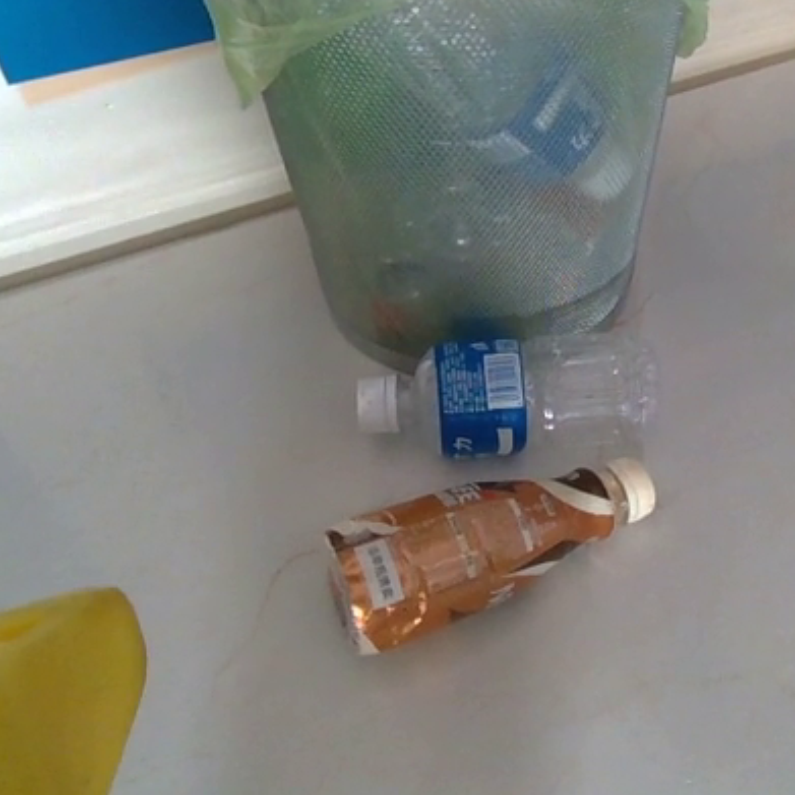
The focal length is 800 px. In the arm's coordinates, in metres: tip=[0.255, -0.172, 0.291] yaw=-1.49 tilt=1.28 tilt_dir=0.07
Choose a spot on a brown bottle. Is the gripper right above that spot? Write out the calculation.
Brown bottle: pixel (419, 564)
Where the gripper would land: below the image
Gap right in the image ≈ -0.042 m
Gap up in the image ≈ 0.140 m
Image right, in the arm's axes = (cos(yaw), sin(yaw)) = (cos(-1.49), sin(-1.49)) = (0.081, -0.997)
Image up, in the arm's axes = (-sin(yaw), cos(yaw)) = (0.997, 0.081)
Move = gap right × image right + gap up × image up = -0.042 × (0.081, -0.997) + 0.140 × (0.997, 0.081) = (0.136, 0.053) m
Target = tip + move = (0.255, -0.172) + (0.136, 0.053) = (0.391, -0.119) m
Distance to move = √(0.136² + 0.053²) = 0.146 m
Lined up (within 0.02 m)? 0.146 ≥ 0.02, so no
